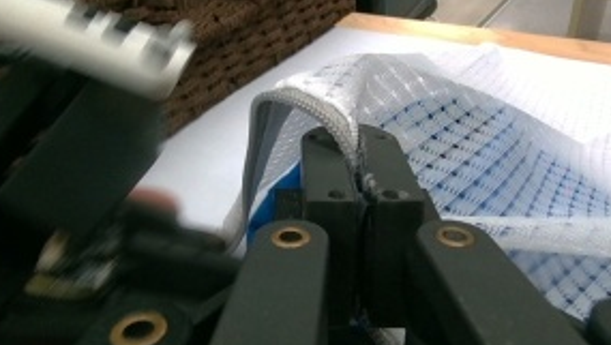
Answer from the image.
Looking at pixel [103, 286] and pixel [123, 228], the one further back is pixel [123, 228].
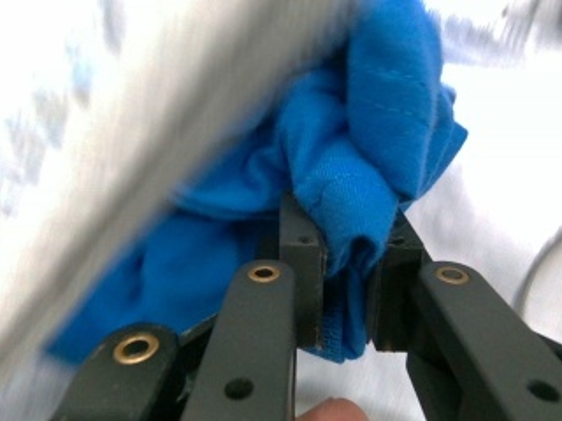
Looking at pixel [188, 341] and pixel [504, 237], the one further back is pixel [504, 237].
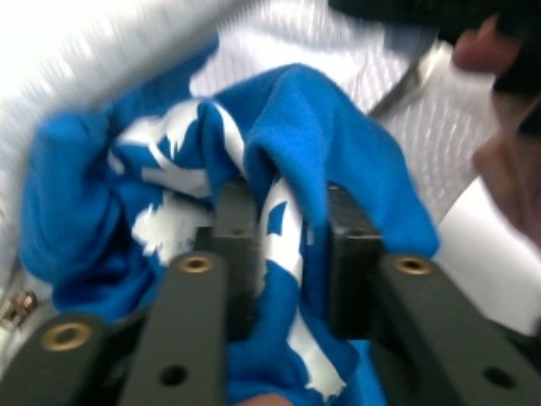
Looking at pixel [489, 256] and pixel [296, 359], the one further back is pixel [489, 256].
